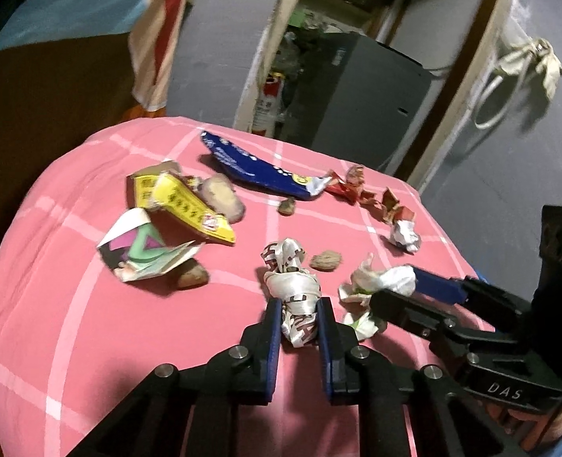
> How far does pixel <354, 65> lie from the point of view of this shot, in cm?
84.1 centimeters.
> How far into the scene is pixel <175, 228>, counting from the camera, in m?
0.149 meters.
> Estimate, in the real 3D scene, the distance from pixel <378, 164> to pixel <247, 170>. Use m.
1.180 meters.
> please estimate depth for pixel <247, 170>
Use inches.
8.9 inches.
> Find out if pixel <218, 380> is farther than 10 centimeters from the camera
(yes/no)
No.
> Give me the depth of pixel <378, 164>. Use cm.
122.2 centimeters.
